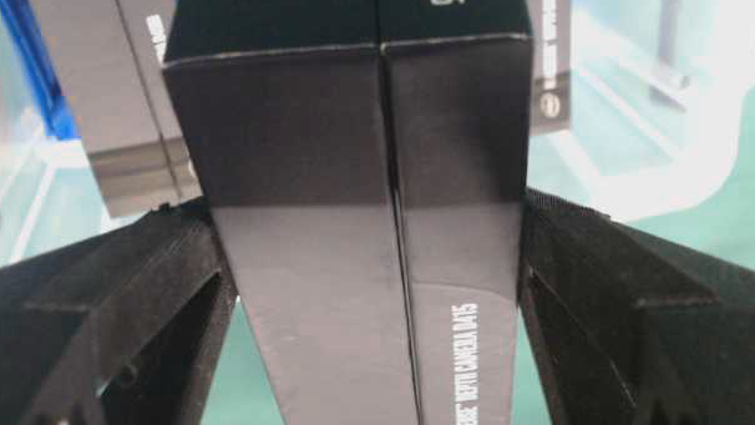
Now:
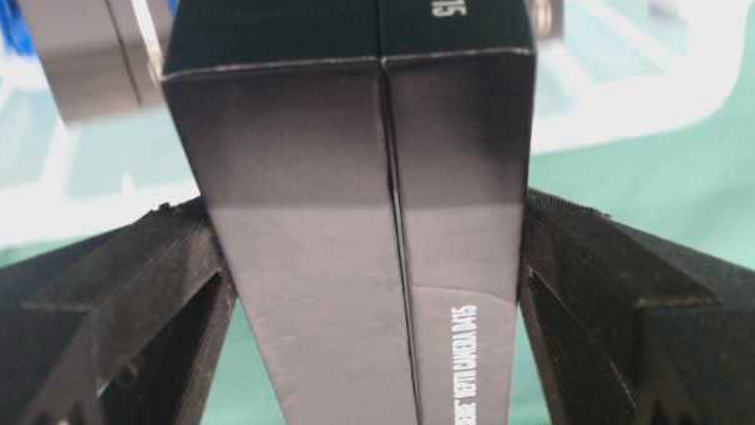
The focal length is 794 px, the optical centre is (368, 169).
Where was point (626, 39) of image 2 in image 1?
[629, 121]
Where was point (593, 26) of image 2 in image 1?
[598, 106]
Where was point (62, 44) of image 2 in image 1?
[107, 141]
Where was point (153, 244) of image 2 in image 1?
on the gripper
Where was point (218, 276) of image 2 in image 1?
on the gripper
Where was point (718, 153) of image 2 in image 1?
[720, 208]
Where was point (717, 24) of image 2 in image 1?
[714, 114]
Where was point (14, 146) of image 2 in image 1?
[60, 232]
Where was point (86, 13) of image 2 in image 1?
[129, 113]
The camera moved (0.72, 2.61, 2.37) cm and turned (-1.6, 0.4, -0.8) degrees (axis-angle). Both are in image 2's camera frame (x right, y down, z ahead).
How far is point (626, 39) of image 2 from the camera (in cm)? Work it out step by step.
Match in image 1: (629, 121)
Lens distortion: small
Corrected for the turn = (629, 121) rotated by (1.6, -0.4, 0.8) degrees = (624, 102)
Disparity in y = 102 - 39 = 63 px
Pixels from centre = 102 - 169 = -67 px
Depth = (focal length × move down - pixels from centre × move ahead) / disparity = (794 × 2.61 - (-67) × 2.37) / 63 = (2072.34 - (-158.79)) / 63 = 2231.13 / 63 = 35.4 cm
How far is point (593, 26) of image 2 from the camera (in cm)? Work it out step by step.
Match in image 1: (598, 106)
Lens distortion: small
Corrected for the turn = (598, 106) rotated by (1.6, -0.4, 0.8) degrees = (594, 87)
Disparity in y = 87 - 26 = 61 px
Pixels from centre = 87 - 169 = -82 px
Depth = (focal length × move down - pixels from centre × move ahead) / disparity = (794 × 2.61 - (-82) × 2.37) / 61 = (2072.34 - (-194.34)) / 61 = 2266.68 / 61 = 37.2 cm
